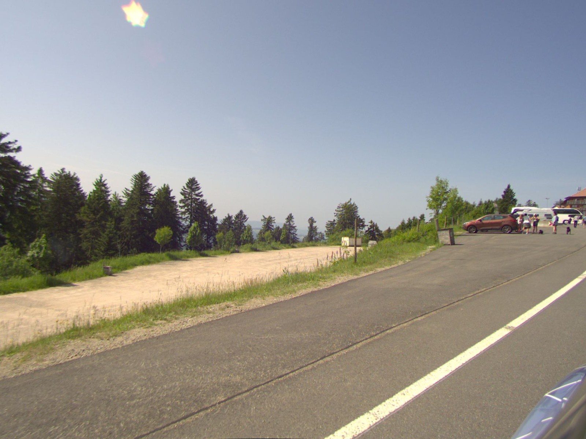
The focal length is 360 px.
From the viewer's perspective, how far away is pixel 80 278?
3431cm

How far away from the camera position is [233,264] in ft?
172

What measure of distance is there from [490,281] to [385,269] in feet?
9.94

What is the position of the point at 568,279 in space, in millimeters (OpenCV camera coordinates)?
(6435, 1353, 9096)

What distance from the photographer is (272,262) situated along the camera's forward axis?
5728 cm

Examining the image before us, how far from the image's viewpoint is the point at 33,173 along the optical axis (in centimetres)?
6641

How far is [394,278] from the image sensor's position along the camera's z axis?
9401mm

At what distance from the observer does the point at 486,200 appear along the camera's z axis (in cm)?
7425

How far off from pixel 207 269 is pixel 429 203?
1087 inches

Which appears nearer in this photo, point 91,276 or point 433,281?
point 433,281

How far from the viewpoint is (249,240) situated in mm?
76061

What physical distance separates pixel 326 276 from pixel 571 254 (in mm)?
10355

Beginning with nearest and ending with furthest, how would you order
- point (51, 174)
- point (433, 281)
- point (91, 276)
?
point (433, 281), point (91, 276), point (51, 174)

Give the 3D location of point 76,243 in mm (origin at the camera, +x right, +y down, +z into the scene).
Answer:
(-47092, 5055, 75762)

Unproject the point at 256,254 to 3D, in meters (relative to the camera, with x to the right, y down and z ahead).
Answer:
(-6.92, 6.32, 67.61)

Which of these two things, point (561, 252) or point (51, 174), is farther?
point (51, 174)

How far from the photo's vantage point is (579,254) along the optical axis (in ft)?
48.5

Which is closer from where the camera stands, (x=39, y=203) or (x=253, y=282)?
(x=253, y=282)

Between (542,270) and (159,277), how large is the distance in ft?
117

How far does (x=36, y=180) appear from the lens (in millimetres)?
65416

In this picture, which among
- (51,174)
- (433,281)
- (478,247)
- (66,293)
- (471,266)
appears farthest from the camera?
(51,174)

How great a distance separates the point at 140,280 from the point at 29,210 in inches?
1861

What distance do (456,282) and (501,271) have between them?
7.97 feet
